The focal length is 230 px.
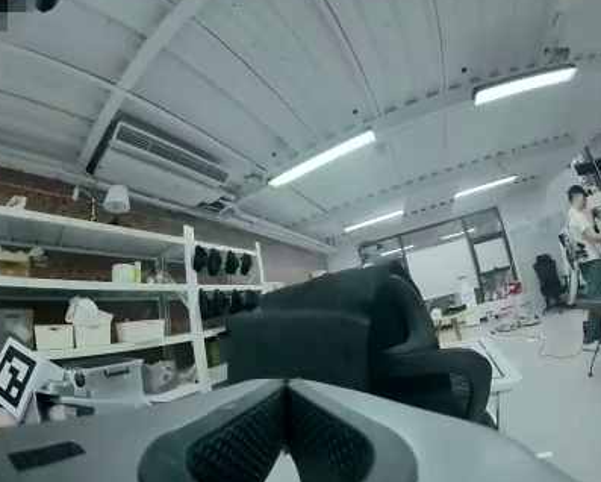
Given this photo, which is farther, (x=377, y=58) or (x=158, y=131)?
(x=158, y=131)

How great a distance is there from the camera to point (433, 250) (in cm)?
539.2

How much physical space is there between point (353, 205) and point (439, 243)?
8.872 feet

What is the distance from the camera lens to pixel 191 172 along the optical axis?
222.9cm

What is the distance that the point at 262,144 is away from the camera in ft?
8.268

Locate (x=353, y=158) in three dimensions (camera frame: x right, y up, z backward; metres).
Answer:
(0.735, 1.152, -3.103)

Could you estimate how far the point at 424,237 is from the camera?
18.152ft

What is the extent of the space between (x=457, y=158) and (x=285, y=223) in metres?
3.520

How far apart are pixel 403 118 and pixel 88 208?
10.959ft

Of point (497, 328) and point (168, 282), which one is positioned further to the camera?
point (497, 328)

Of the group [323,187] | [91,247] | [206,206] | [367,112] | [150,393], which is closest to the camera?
[150,393]

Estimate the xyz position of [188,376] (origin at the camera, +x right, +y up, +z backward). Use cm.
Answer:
(-99.9, -119.5, -169.5)

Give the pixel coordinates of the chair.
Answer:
[451, 375]

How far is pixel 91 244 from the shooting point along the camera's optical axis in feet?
5.117

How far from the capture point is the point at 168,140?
2.102 m

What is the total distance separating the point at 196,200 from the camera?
108.43 inches

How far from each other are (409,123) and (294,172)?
133.5cm

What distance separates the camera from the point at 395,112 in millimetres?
2261
